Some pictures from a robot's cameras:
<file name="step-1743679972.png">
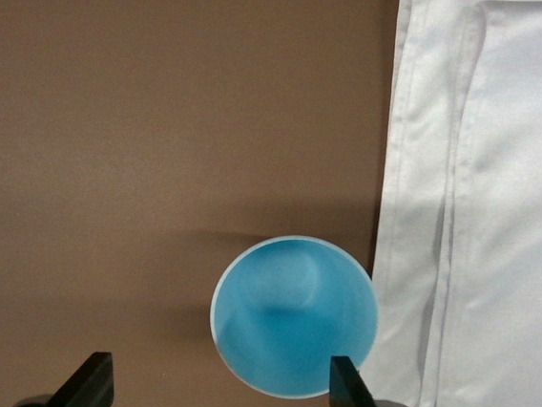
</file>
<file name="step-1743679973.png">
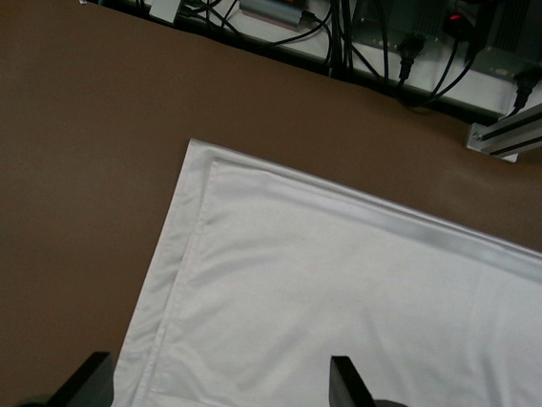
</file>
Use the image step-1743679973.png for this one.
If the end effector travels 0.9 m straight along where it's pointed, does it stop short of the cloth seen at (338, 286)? No.
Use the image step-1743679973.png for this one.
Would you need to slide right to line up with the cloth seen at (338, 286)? Yes.
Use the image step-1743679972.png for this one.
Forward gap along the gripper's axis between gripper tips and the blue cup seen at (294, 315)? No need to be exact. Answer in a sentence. Projected onto the approach axis, the distance from the fingertips to the blue cup seen at (294, 315) comes to 0.08 m.
